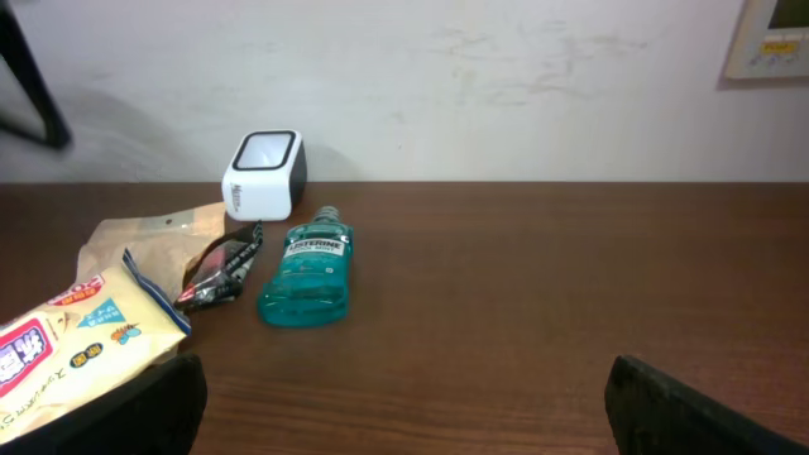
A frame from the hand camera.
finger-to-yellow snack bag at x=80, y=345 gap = 11.6 inches.
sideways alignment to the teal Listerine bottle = 3.3 inches left.
